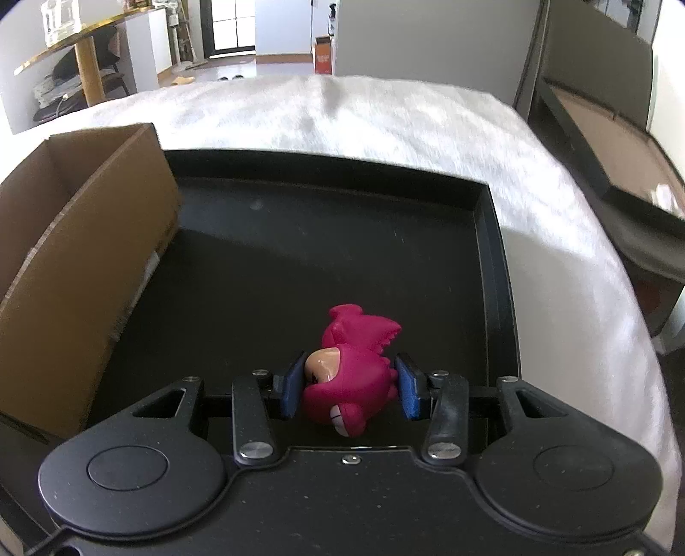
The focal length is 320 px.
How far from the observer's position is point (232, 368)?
155 millimetres

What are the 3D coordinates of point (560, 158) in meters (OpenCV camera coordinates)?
(0.343, -0.197, 0.412)

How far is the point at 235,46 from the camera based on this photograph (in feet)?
7.241

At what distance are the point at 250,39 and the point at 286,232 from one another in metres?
3.002

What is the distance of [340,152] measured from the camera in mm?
309

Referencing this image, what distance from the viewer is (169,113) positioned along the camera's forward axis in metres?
0.400

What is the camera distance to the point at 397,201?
0.243m

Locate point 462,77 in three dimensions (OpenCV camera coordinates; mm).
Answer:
(494, -893, 1138)

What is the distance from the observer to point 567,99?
42.2 cm

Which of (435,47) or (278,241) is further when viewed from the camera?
(435,47)

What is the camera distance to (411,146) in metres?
0.321

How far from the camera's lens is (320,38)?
152.1 cm

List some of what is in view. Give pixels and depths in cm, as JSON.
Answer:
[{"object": "cardboard box", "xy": [86, 257], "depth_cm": 11.6}, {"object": "black tray", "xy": [492, 240], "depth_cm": 19.4}]

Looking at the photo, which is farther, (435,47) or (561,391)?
(435,47)

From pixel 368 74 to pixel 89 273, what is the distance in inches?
55.06

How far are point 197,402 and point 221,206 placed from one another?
0.628ft

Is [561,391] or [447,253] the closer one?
[561,391]

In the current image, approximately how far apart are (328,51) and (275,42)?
73.2cm
